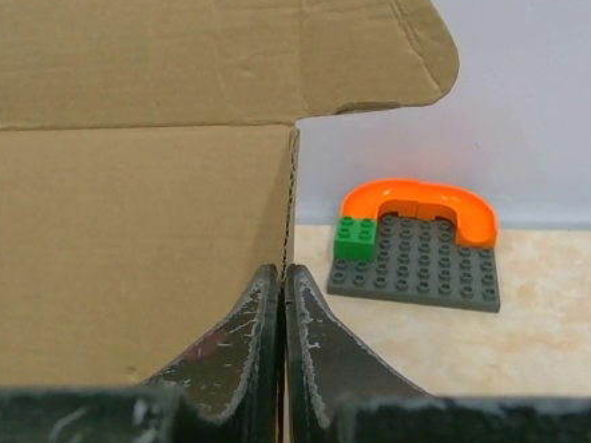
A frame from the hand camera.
the grey baseplate camera range	44.9 centimeters
L/R of the green brick w.r.t. gripper	Right
the cardboard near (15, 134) left or right of hand	Left
the grey baseplate lateral side vs the fingertips	Right
gripper approach distance the cardboard	7.7 centimeters
